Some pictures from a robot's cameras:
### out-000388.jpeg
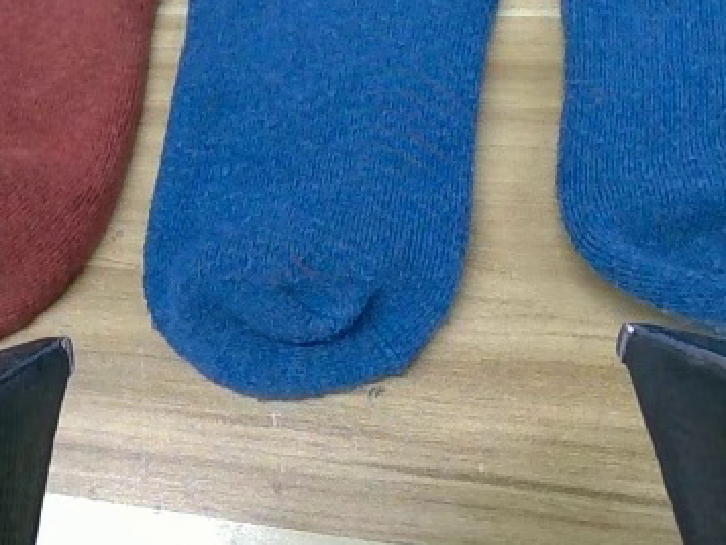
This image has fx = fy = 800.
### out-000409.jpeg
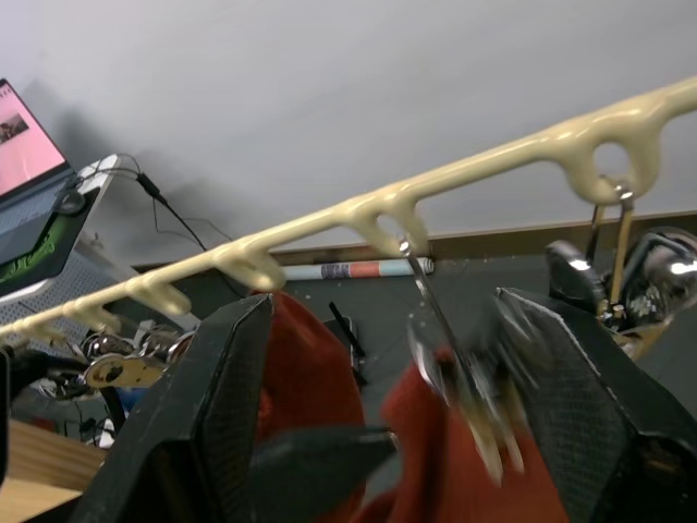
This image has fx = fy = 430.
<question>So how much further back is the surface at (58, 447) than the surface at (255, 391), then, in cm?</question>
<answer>36.4 cm</answer>
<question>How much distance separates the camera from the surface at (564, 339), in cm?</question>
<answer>7.6 cm</answer>
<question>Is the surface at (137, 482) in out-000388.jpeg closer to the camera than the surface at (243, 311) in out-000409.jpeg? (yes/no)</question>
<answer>no</answer>
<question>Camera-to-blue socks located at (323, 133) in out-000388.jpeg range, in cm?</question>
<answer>20.6 cm</answer>
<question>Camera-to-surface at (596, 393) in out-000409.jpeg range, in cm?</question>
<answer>6.6 cm</answer>
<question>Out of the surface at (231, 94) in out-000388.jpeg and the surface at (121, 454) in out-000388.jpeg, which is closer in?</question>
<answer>the surface at (121, 454) in out-000388.jpeg</answer>
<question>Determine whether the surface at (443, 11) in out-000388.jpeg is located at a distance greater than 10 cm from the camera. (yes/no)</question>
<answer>yes</answer>
